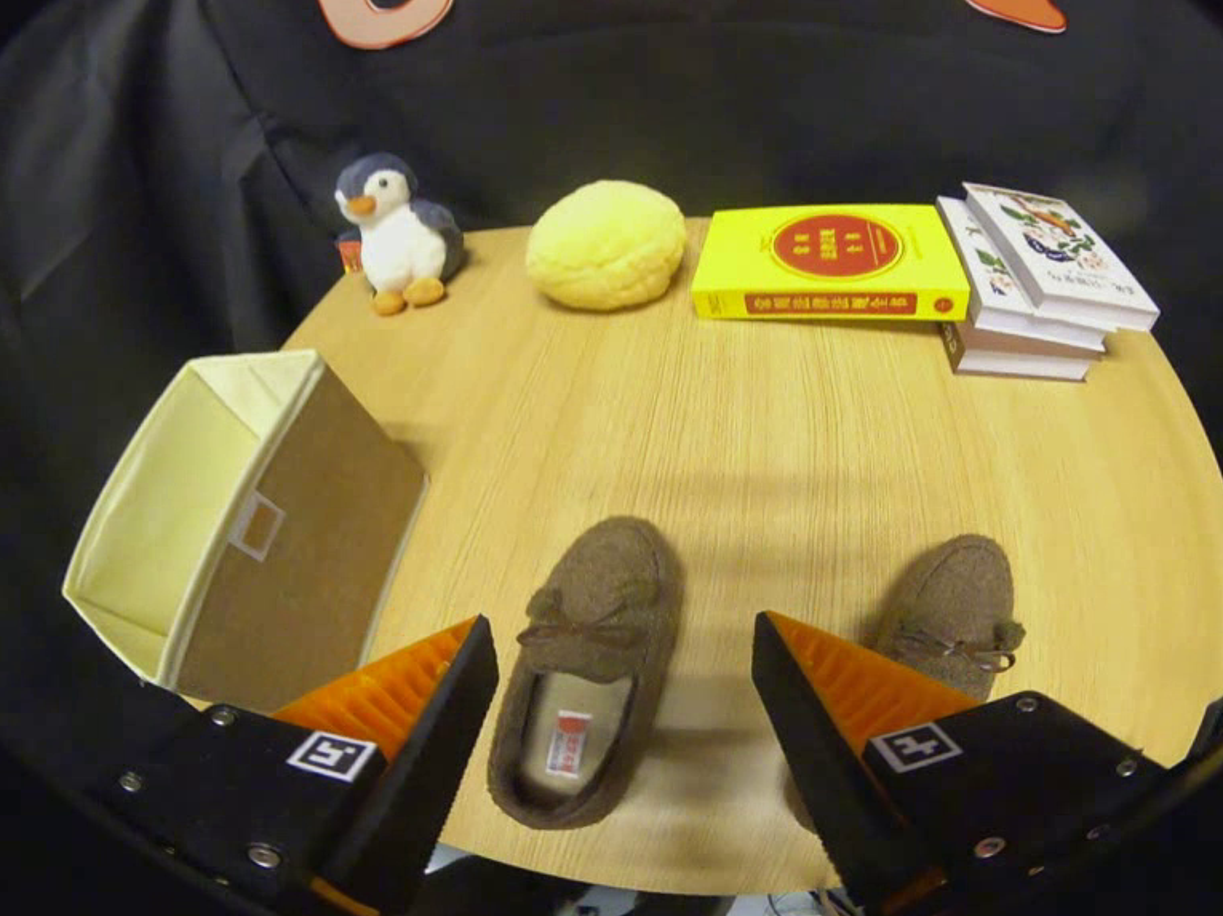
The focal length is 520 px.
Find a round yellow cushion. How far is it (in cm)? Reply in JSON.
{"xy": [605, 246], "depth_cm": 49.6}
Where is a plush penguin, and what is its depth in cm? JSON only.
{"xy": [413, 246], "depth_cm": 60.4}
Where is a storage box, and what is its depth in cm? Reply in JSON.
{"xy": [264, 491], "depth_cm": 26.3}
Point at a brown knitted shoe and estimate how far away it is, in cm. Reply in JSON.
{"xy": [605, 603], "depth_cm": 28.0}
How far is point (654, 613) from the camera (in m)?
0.284
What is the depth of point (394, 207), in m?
0.567
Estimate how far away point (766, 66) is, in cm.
51.7
